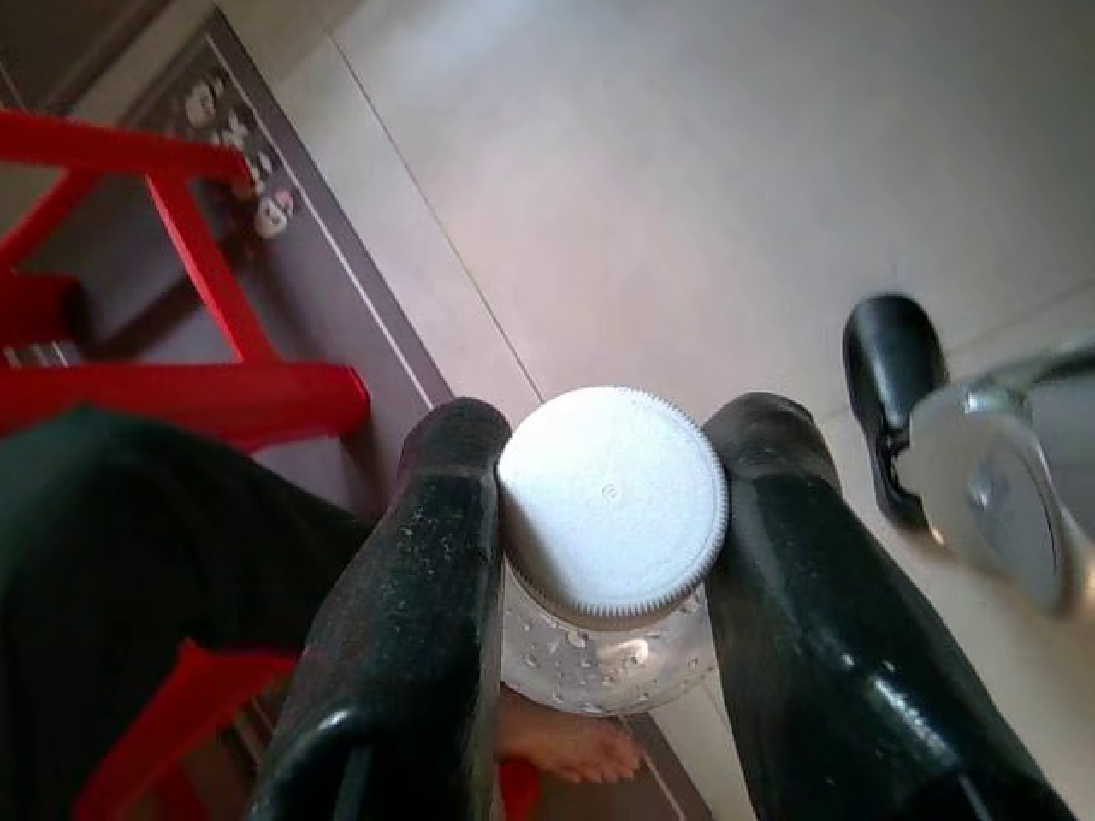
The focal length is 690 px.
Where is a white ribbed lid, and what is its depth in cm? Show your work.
Location: (613, 483)
Opposite edges: (605, 386), (624, 625)
Span in pixels = sqrt((624 - 605)^2 + (625 - 386)^2) = 240 px
Actual span: about 2.8 cm
Distance = focal length * actual span / span in pixels = 690 * 2.8 / 240 = 8.0 cm
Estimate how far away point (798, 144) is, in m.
0.585
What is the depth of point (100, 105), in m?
0.844
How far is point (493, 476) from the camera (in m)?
0.081
